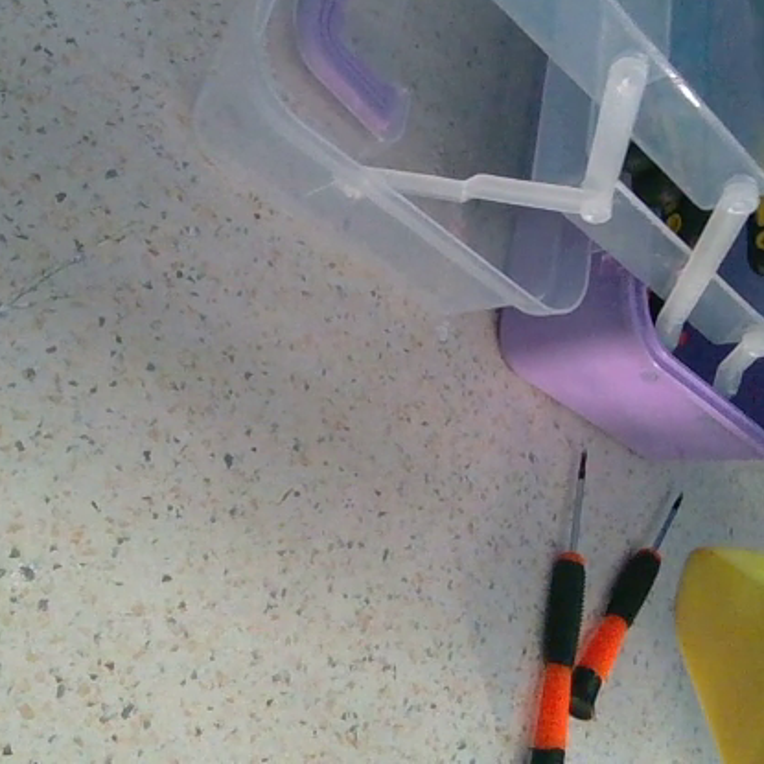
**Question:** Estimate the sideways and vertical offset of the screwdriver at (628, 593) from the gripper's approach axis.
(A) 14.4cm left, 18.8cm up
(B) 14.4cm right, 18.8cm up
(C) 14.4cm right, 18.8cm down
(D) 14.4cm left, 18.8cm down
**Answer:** (C)

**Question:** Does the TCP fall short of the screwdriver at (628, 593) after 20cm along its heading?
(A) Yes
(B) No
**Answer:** (B)

